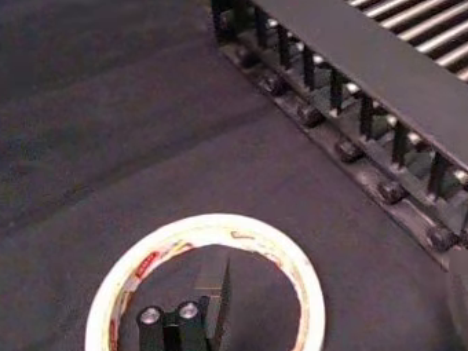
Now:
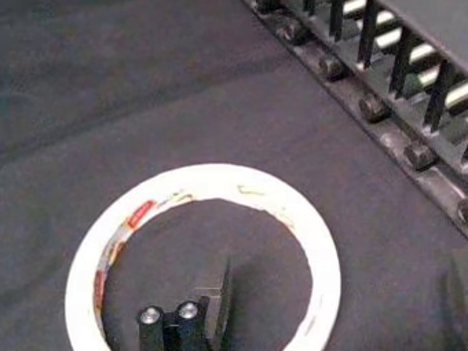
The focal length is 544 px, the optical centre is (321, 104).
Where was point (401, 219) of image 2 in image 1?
[378, 249]
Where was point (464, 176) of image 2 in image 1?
[429, 207]
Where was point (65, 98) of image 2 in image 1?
[72, 163]
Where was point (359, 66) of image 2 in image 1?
[333, 113]
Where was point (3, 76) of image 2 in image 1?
[14, 147]
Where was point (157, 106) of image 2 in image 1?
[155, 164]
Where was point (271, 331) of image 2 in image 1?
out of view
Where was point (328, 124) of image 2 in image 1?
[309, 167]
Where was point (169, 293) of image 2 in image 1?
hidden
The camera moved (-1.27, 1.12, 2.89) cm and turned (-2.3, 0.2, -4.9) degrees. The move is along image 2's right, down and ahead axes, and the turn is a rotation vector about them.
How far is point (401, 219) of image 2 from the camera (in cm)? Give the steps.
Match in image 1: (378, 249)
Lens distortion: small
Without the rotation = (378, 249) rotated by (2.3, -0.2, 4.9) degrees = (364, 230)
Parallax in x = 364 - 401 = -37 px
Pixels from centre = 364 - 321 = 43 px
Depth = (focal length * move right - pixels from centre * move ahead) / parallax = (544 * (-1.27) - 43 * 2.89) / (-37) = (-690.88 - 124.27) / (-37) = -815.15 / (-37) = 22.0 cm
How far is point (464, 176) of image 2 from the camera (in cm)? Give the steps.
Match in image 1: (429, 207)
Lens distortion: small
Without the rotation = (429, 207) rotated by (2.3, -0.2, 4.9) degrees = (418, 193)
Parallax in x = 418 - 464 = -46 px
Pixels from centre = 418 - 321 = 97 px
Depth = (focal length * move right - pixels from centre * move ahead) / parallax = (544 * (-1.27) - 97 * 2.89) / (-46) = (-690.88 - 280.33) / (-46) = -971.21 / (-46) = 21.1 cm
